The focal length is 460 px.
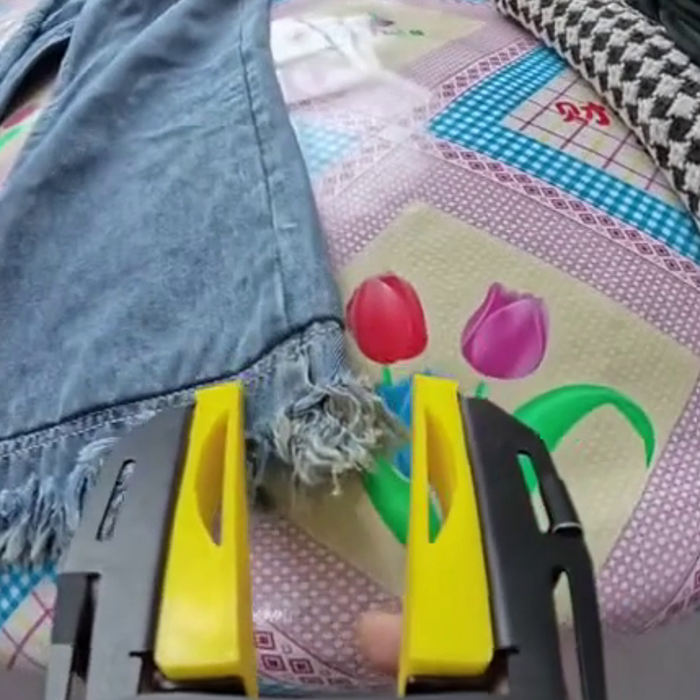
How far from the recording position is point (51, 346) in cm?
21.2

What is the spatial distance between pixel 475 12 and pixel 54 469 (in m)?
0.49

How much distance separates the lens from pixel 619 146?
0.855 feet

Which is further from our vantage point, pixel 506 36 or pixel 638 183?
pixel 506 36

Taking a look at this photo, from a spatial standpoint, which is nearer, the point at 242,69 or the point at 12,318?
the point at 12,318

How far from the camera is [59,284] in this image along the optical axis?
0.758ft

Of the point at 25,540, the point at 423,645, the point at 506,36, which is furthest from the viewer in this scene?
the point at 506,36

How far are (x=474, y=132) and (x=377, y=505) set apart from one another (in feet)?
0.76

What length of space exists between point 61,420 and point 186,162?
169mm

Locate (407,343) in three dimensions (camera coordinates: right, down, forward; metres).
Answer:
(0.025, -0.003, 0.203)

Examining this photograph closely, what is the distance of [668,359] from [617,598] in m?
0.11

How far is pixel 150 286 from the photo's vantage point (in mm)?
223

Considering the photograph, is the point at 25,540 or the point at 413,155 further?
the point at 413,155

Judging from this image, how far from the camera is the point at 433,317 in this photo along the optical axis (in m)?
0.21

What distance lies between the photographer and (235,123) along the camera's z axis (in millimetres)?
280

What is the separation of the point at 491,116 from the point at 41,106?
0.43 meters

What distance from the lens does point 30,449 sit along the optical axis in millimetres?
186

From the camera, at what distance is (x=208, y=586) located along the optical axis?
67 mm

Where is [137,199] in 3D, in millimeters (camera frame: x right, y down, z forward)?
(-125, -91, 253)

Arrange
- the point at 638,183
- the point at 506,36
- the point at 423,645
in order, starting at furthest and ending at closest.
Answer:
the point at 506,36 > the point at 638,183 > the point at 423,645

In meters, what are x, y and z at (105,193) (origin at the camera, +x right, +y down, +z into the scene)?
(-0.152, -0.101, 0.260)

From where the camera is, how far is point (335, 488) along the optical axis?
0.17 m

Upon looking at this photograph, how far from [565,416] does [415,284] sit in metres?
0.09
